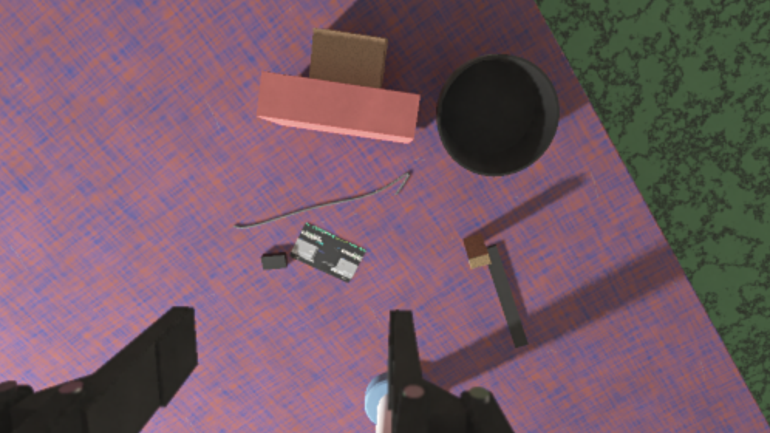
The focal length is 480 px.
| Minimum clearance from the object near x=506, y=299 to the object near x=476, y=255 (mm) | 7 |
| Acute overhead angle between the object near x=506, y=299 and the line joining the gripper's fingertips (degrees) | 69 |
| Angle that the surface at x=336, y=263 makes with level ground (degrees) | 0 |
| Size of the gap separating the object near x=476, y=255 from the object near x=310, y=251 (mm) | 126 |
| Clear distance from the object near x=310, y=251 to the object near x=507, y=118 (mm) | 176 |
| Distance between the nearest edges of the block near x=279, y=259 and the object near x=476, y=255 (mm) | 230 |
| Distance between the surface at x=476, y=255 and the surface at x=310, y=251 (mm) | 216 |
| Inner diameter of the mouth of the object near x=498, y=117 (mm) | 122 |
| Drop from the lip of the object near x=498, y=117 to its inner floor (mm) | 66 |
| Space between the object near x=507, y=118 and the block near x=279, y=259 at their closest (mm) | 251 |
